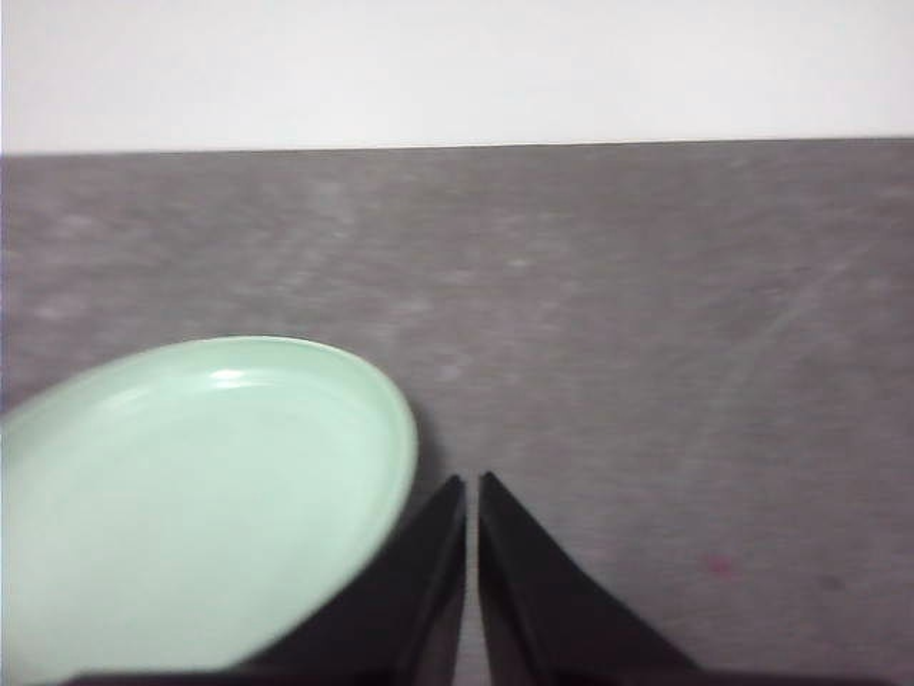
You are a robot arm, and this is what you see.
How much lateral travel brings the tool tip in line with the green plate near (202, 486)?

Something like 12.1 cm to the left.

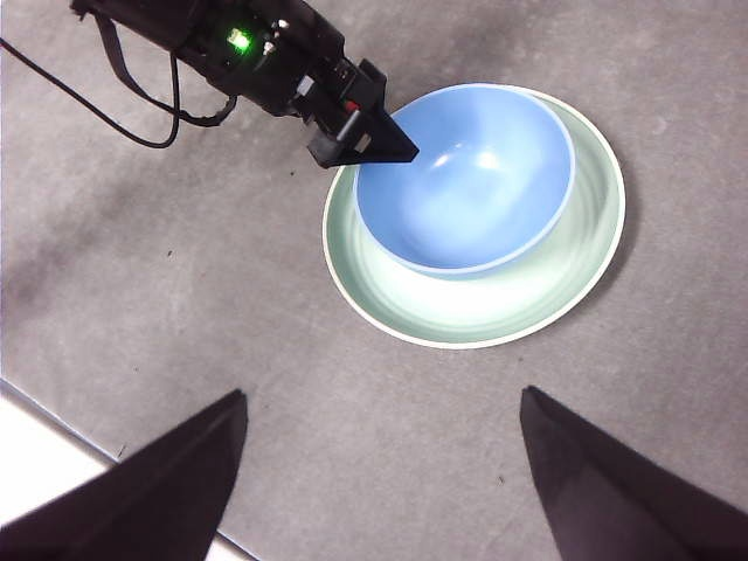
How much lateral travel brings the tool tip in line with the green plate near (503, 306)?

Something like 7.7 cm to the right.

